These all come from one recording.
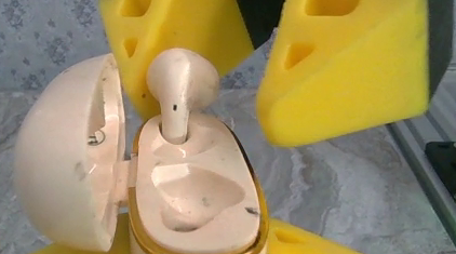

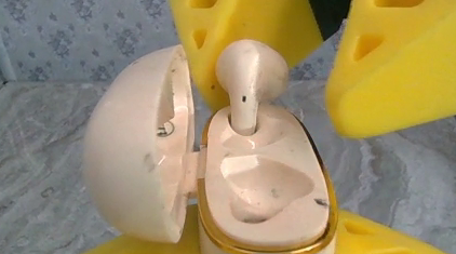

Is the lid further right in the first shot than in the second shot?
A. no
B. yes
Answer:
A
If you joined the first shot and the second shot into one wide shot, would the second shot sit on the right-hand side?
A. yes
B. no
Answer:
B
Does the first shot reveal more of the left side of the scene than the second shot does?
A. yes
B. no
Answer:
B
